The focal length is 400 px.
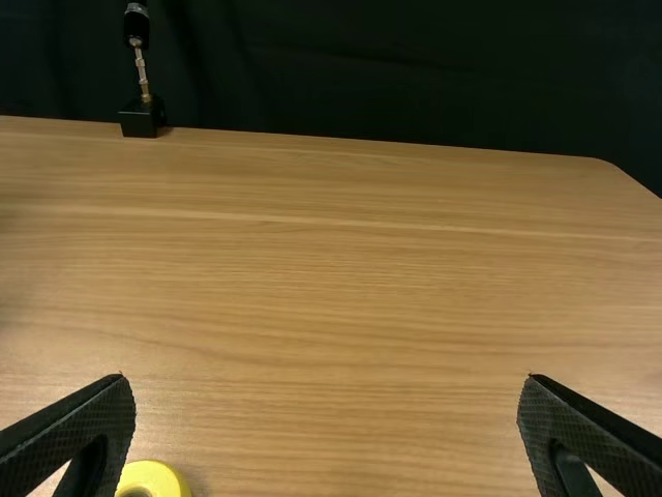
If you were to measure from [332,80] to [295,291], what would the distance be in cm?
45.0

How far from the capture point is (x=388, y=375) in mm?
272

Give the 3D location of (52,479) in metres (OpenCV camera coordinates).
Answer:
(-0.139, 0.118, 0.204)

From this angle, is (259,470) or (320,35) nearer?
(259,470)

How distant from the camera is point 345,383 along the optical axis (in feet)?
0.86

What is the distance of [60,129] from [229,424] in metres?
0.52

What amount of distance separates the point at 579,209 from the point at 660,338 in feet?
0.67

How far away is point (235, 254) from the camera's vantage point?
0.36 meters

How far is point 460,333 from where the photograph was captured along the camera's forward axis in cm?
30.7

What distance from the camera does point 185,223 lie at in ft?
1.30

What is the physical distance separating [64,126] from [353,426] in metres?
0.57

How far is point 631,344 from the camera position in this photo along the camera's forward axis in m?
0.31

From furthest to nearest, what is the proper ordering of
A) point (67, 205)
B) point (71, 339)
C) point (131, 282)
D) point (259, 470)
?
point (67, 205) → point (131, 282) → point (71, 339) → point (259, 470)

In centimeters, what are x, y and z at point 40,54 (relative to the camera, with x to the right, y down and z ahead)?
(-46.7, -32.3, 65.4)

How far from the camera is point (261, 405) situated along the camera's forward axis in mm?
247

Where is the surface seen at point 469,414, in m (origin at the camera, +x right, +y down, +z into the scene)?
(0.091, 0.104, 0.252)

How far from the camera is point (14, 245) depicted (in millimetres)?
349

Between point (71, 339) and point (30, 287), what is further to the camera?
point (30, 287)

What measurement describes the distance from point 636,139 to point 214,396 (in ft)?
2.53

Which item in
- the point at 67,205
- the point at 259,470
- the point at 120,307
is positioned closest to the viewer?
the point at 259,470

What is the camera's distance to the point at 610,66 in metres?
0.61

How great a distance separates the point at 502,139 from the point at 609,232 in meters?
0.29

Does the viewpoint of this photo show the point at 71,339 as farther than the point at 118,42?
No
